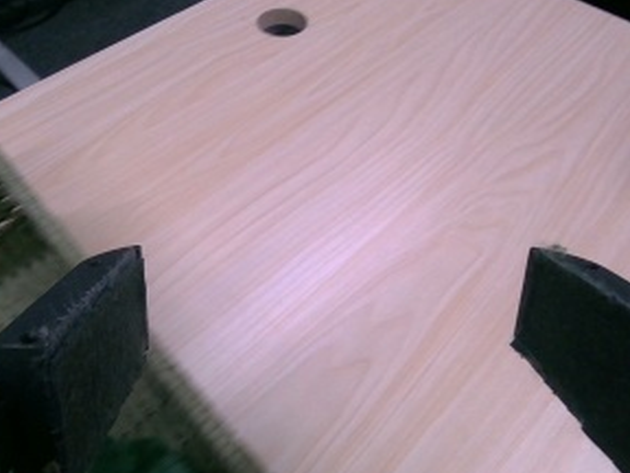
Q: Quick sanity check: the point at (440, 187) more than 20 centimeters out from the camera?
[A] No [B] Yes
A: B
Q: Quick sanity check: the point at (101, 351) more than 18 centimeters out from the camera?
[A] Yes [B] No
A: B
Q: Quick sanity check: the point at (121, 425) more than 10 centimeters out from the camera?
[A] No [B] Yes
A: B
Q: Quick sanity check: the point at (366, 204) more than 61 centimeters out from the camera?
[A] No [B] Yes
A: A
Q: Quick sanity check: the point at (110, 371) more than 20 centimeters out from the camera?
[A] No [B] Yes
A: A
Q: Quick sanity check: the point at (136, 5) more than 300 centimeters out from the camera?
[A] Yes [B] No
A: B
